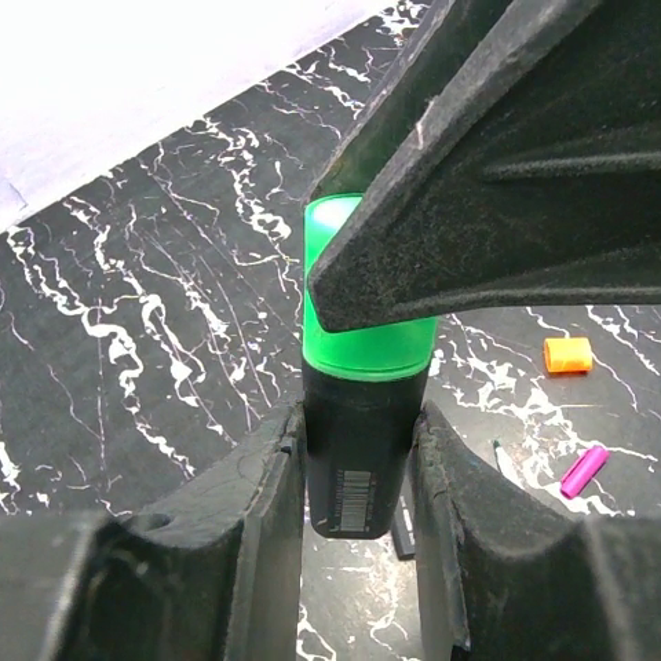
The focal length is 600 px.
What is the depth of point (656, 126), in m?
0.081
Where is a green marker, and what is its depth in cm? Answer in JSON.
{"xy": [365, 365], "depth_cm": 11.9}
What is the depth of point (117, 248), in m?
0.548
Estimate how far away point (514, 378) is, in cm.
44.9
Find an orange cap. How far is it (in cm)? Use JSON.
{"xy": [563, 350], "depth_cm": 44.4}
